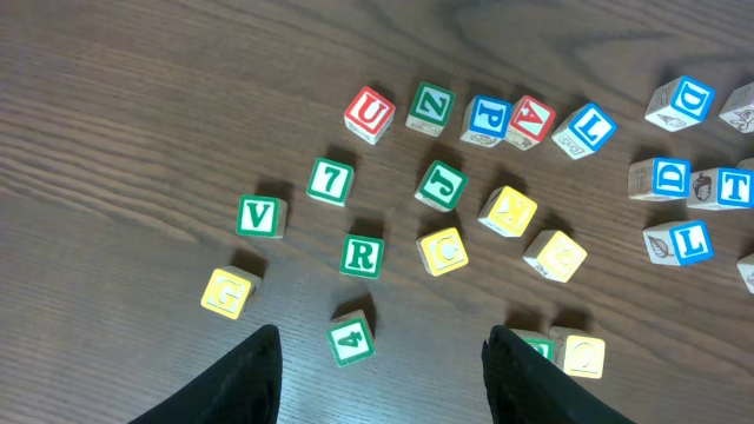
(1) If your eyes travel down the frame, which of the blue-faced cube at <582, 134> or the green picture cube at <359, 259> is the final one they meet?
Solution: The green picture cube.
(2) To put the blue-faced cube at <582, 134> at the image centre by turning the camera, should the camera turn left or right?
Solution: Right.
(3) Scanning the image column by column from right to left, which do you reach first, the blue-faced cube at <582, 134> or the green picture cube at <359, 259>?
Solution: The blue-faced cube.
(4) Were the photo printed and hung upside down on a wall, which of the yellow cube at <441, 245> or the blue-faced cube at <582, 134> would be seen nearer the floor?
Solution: The blue-faced cube.
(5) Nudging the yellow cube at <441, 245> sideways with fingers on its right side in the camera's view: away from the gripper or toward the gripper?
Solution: Toward the gripper.
